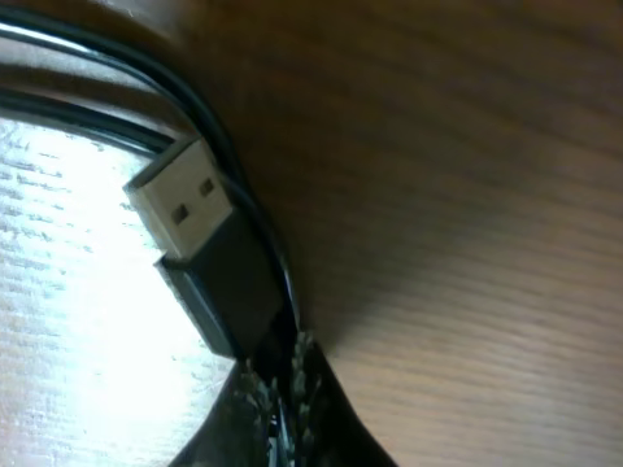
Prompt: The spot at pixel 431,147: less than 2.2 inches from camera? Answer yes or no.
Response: No

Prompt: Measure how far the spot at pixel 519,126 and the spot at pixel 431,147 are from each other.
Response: They're about 0.6 inches apart.

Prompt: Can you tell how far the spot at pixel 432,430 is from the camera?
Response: Maybe 4.9 inches.

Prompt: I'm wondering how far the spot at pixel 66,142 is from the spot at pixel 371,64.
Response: roughly 2.0 inches

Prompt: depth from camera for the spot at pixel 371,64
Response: The camera is 2.6 inches from the spot at pixel 371,64.

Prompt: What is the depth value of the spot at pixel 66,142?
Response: Around 2.6 inches.

